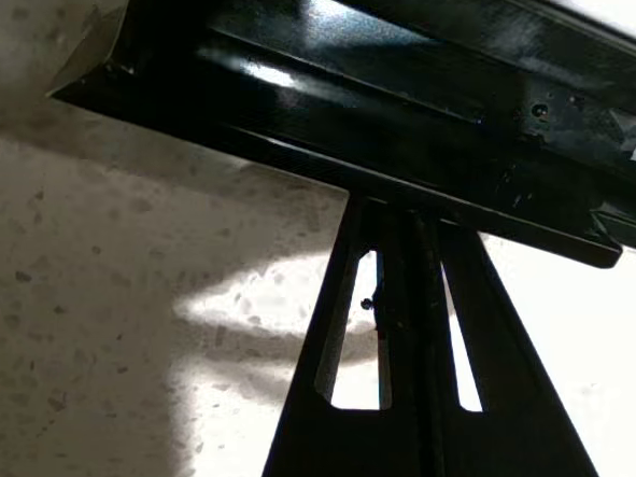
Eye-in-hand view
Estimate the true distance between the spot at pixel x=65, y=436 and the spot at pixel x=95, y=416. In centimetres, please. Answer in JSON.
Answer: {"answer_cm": 1.0}
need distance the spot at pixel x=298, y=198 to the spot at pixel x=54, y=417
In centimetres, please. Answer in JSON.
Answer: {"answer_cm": 8.4}
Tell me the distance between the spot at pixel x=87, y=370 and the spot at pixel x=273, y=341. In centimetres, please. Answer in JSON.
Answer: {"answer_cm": 4.6}
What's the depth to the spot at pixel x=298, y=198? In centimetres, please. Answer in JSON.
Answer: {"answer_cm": 16.0}
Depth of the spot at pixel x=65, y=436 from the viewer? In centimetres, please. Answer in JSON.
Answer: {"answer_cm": 18.2}
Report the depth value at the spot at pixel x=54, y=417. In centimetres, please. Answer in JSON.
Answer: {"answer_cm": 17.9}
